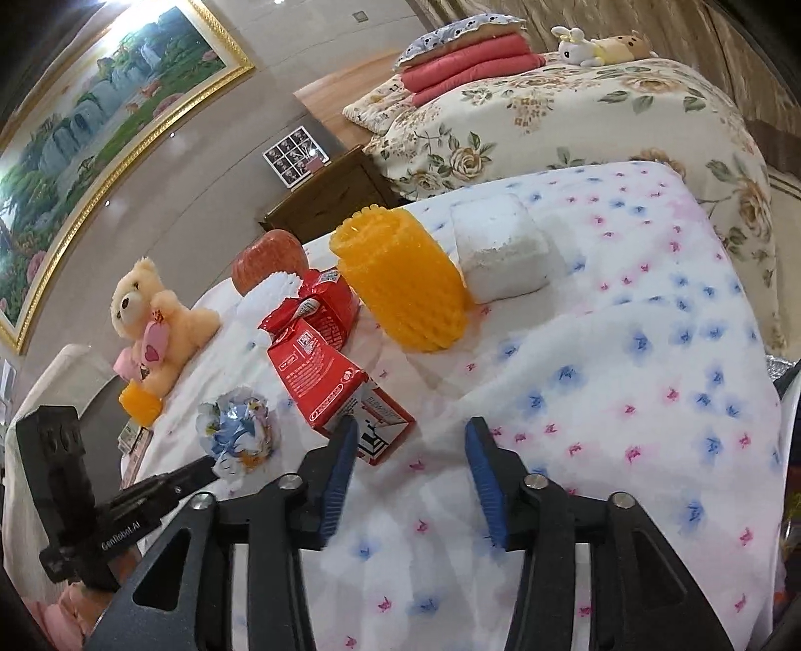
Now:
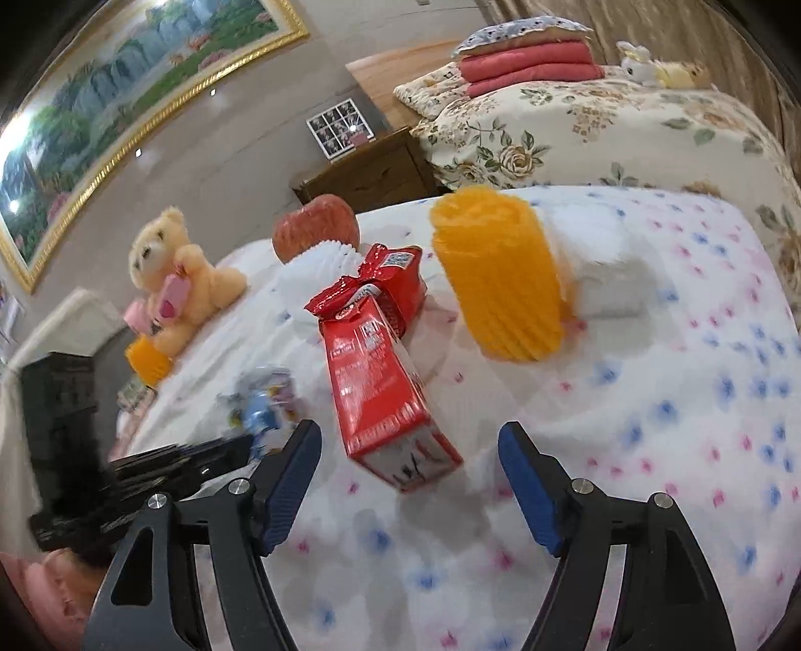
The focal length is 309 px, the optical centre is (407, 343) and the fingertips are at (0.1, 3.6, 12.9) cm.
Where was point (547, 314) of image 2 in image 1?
[443, 307]
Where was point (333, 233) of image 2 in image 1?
[281, 264]
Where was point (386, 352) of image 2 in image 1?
[322, 357]
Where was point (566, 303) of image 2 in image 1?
[468, 293]
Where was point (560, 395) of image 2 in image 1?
[467, 375]
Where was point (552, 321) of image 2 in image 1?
[451, 312]
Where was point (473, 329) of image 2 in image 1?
[388, 329]
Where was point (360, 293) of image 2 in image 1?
[300, 309]
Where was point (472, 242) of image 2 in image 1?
[365, 258]
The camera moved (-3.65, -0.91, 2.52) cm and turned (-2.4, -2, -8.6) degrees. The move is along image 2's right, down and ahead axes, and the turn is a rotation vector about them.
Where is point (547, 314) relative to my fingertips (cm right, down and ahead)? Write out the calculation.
Match in image 1: (443, 307)
Lens distortion: too large to triangulate
Depth by eye ~ 13.1 cm
Right of the camera ~ 6.5 cm
Down from the camera ~ -1.3 cm
Offset = (right, down, depth) - fingertips = (6.5, -1.3, 13.1) - (0.1, 3.6, 12.9) = (6.4, -4.9, 0.2) cm
Between the fingers? no
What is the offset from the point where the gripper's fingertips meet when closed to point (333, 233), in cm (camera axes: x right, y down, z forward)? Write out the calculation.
Match in image 1: (281, 264)
Lens distortion: too large to triangulate
Depth by eye ~ 27.3 cm
Right of the camera ~ -7.0 cm
Down from the camera ~ -10.5 cm
Offset = (right, down, depth) - fingertips = (-7.0, -10.5, 27.3) - (0.1, 3.6, 12.9) = (-7.1, -14.1, 14.4) cm
Between the fingers? no
